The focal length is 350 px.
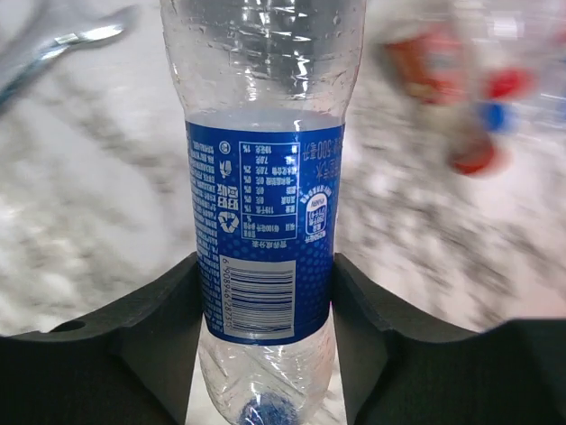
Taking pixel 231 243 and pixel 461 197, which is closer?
pixel 231 243

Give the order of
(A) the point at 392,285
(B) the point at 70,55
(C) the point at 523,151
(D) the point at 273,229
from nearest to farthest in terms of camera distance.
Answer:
(D) the point at 273,229 < (B) the point at 70,55 < (A) the point at 392,285 < (C) the point at 523,151

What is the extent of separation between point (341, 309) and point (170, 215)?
0.538 feet

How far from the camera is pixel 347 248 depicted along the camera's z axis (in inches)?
11.86

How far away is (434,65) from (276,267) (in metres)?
0.211

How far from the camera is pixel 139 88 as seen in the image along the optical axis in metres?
0.229

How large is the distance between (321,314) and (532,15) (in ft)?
1.053

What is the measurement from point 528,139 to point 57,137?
1.391 feet

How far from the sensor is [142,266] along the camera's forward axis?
24.3cm

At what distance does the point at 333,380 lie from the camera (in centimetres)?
31.3

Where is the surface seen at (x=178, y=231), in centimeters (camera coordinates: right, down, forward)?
(-7.3, 1.3, 24.9)

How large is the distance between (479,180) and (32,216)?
0.375m

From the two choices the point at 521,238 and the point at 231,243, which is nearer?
the point at 231,243

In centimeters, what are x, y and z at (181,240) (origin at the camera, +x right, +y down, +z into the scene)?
(-7.2, 2.0, 25.0)

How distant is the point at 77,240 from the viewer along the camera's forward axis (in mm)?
227

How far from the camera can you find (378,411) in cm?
7.6

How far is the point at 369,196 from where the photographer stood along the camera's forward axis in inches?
11.90

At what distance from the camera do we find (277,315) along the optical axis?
0.385ft

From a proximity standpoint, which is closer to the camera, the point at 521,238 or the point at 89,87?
the point at 89,87

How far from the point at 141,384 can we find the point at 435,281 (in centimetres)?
32.1

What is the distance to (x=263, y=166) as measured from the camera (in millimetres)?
101

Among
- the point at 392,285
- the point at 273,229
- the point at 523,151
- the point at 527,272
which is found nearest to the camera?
the point at 273,229

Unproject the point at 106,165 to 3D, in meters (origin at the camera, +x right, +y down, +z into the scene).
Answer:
(-0.114, -0.030, 0.228)
